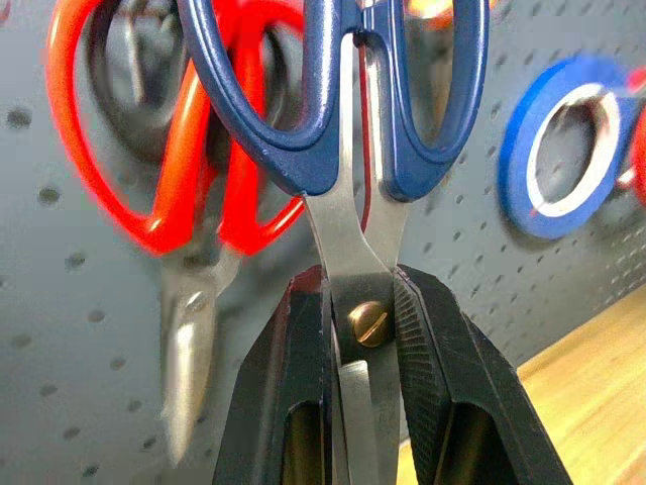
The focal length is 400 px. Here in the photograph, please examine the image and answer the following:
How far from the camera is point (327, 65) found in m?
0.079

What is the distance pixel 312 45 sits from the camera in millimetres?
79

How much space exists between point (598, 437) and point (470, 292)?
0.155 meters

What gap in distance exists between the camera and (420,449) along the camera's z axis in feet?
0.233

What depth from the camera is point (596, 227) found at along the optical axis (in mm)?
323

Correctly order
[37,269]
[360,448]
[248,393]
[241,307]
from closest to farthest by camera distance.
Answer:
[248,393] < [360,448] < [37,269] < [241,307]

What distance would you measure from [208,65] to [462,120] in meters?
0.064

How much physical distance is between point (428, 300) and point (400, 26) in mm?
60

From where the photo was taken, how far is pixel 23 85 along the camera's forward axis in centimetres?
11.2

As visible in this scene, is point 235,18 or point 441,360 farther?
point 235,18

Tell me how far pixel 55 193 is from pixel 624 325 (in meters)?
0.479

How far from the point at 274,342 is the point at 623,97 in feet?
0.942

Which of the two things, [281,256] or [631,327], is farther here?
[631,327]

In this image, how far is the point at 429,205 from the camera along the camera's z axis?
0.217 m

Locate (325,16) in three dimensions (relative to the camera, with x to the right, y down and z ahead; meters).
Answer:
(0.001, -0.046, 0.078)

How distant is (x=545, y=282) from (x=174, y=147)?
0.301 meters

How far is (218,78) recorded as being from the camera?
67mm

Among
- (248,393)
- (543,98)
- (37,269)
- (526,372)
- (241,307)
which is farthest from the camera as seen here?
(526,372)

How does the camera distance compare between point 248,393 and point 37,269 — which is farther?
point 37,269

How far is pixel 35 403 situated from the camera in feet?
0.489

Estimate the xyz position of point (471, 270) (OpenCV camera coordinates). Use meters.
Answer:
(0.097, 0.015, 0.257)

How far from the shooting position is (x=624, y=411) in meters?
0.310

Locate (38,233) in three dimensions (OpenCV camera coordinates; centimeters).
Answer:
(-9.3, -0.4, 12.9)
